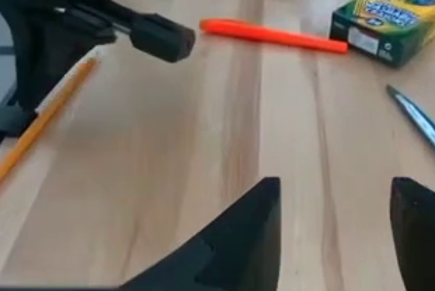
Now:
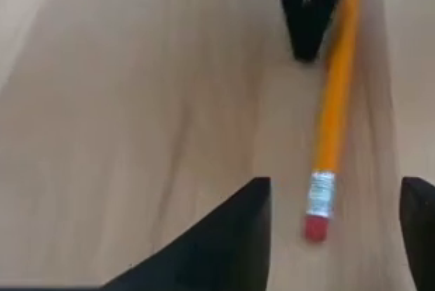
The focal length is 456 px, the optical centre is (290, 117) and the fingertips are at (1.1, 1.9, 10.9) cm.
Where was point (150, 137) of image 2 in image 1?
[116, 235]
